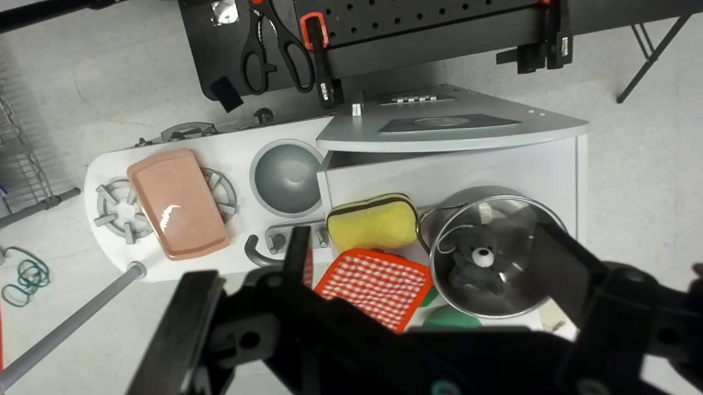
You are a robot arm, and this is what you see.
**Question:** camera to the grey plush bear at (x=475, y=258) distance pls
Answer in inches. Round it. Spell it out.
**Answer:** fifteen inches

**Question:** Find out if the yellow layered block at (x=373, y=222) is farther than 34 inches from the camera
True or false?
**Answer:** false

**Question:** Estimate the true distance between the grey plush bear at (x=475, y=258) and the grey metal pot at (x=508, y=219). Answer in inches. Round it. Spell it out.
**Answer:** two inches

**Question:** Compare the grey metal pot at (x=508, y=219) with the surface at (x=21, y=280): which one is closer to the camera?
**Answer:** the grey metal pot at (x=508, y=219)

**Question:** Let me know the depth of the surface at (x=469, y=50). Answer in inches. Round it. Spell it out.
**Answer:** nineteen inches

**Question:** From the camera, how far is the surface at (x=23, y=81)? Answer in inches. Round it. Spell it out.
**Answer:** fifty-one inches

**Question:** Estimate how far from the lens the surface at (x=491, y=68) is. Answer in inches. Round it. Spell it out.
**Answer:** forty-five inches

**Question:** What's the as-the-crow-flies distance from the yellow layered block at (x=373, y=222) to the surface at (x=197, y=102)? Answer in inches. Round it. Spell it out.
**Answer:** forty-three inches

